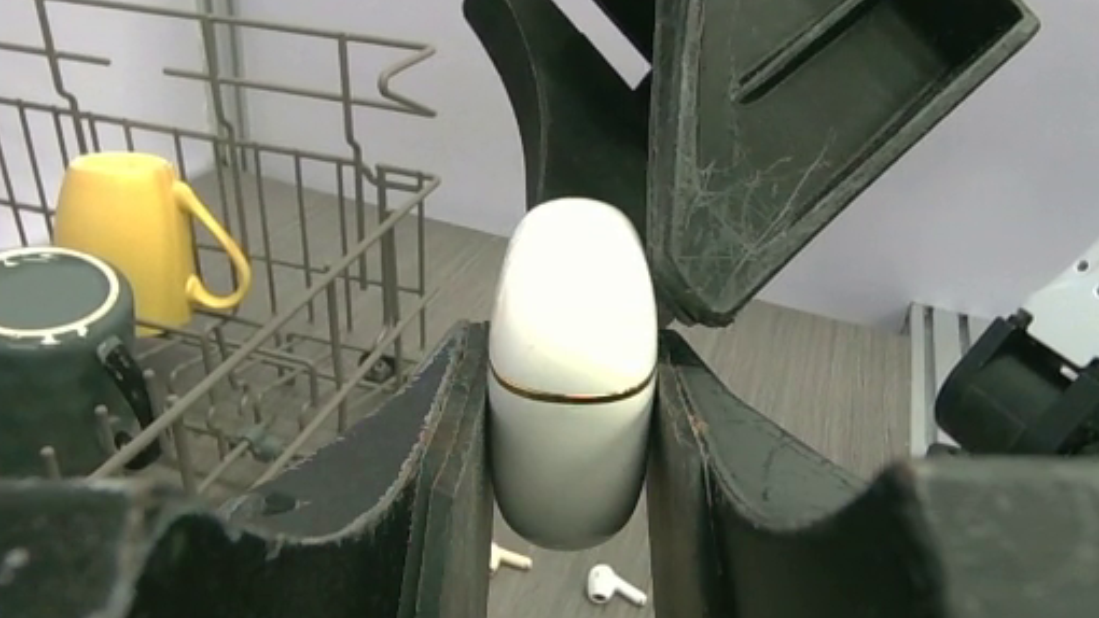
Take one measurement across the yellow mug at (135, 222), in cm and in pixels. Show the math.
Real size ≈ 12.9 cm
Endpoints: (70, 164), (232, 309)
Size in the image = √((232 - 70)² + (309 - 164)²) = 217 px
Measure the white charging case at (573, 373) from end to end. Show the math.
Real size ≈ 4.9 cm
Endpoints: (573, 199), (573, 548)
Size in the image = 548 - 199 = 349 px
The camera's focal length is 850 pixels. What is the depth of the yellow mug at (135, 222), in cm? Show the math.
Depth = focal length × real size / size in the image = 850 × 12.9 / 217 = 50.5 cm
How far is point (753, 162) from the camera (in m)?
0.131
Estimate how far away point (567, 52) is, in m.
0.208
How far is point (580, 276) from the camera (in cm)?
11.1
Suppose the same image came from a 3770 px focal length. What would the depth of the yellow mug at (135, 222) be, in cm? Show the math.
Depth = focal length × real size / size in the image = 3770 × 12.9 / 217 = 224.1 cm
